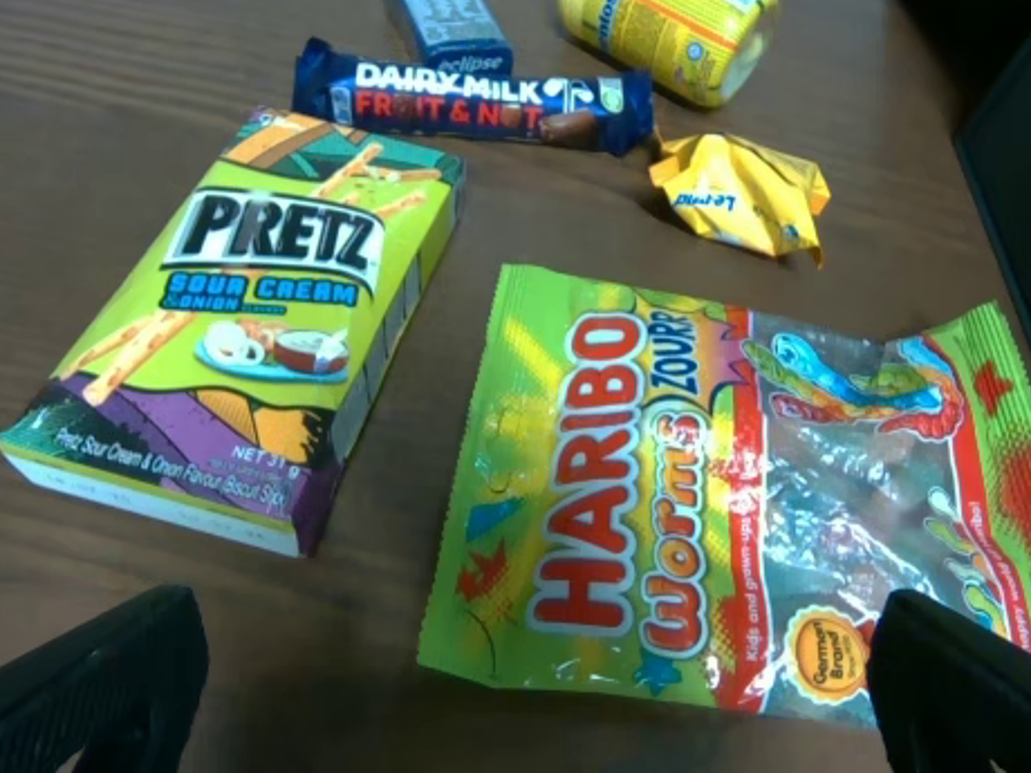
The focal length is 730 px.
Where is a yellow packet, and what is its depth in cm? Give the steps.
Location: (747, 193)
Endpoints: (650, 168), (819, 214)
Span in the image = √((819 − 650)² + (214 − 168)²) = 175 px
Actual span ≈ 6.5 cm
Depth = focal length × actual span ÷ span in the image = 730 × 6.5 ÷ 175 = 27.1 cm
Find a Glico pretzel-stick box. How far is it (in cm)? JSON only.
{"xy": [191, 424], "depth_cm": 18.5}
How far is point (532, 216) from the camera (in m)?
0.289
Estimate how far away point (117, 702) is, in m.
0.077
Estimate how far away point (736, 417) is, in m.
0.215
